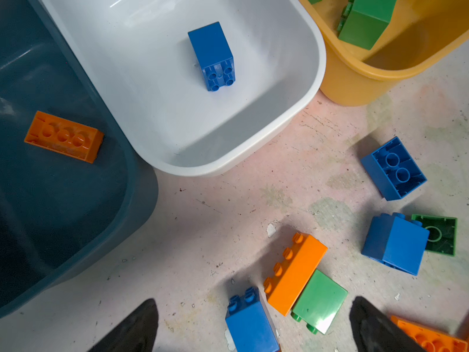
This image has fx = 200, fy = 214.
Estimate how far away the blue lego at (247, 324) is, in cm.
16.5
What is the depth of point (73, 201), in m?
0.196
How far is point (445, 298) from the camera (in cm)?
19.6
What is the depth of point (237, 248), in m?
0.196
